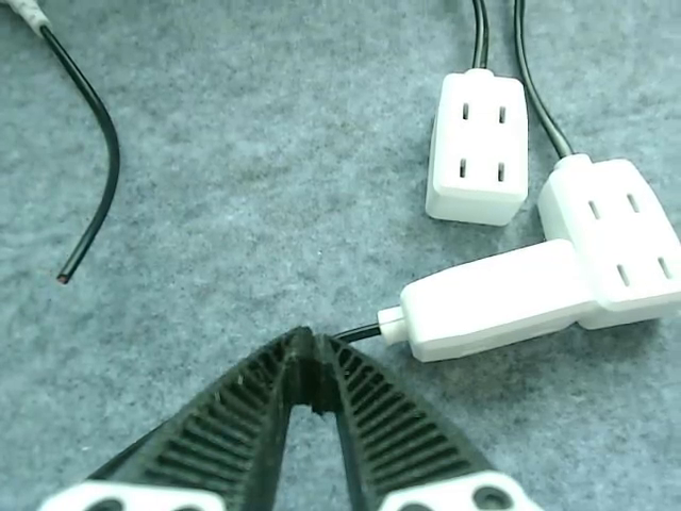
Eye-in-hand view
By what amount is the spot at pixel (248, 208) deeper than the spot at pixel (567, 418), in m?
~0.031 m
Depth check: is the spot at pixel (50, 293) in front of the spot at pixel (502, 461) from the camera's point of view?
no
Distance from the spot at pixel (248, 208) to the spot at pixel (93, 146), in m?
~0.068 m
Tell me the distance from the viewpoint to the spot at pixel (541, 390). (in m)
~0.144 m
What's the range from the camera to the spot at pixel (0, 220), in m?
~0.174 m
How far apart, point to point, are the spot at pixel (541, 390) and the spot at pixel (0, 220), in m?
~0.194 m
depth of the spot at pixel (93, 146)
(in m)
~0.184 m
